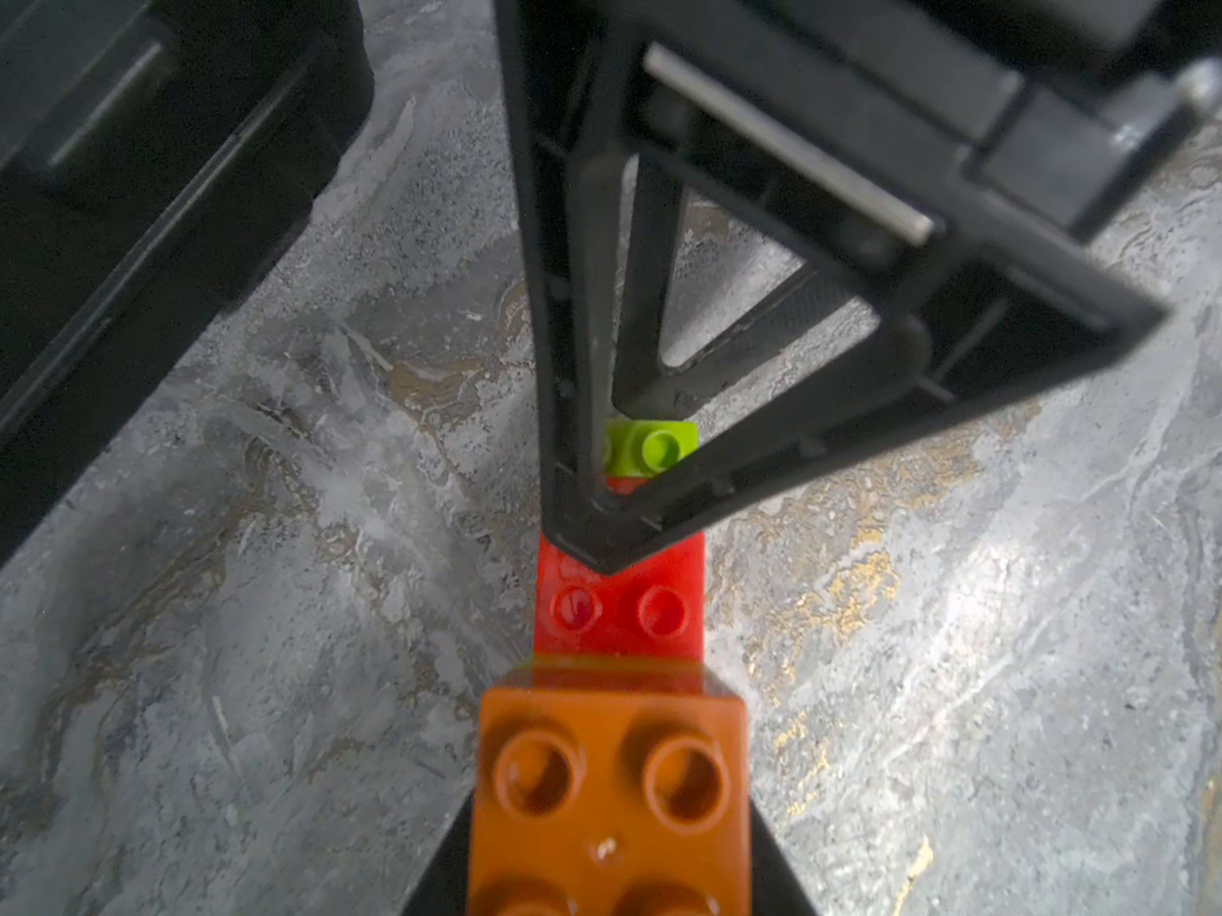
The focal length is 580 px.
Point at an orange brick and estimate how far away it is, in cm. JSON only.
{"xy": [609, 855], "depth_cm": 6.4}
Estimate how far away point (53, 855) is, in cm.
15.4
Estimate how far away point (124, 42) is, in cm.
11.8
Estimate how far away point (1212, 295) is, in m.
0.161
